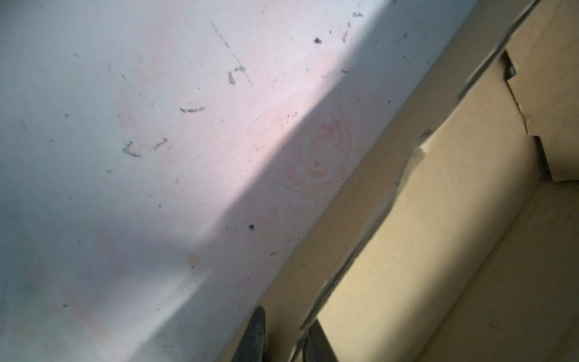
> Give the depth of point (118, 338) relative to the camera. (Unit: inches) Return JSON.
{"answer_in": 3.9}
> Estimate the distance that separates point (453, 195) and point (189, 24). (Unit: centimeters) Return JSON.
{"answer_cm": 18.5}
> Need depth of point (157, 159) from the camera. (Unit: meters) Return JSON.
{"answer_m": 0.091}
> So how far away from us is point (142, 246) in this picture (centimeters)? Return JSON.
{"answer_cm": 9.5}
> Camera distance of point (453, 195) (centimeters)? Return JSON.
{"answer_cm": 14.5}
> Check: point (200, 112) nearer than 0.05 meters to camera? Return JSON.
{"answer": false}
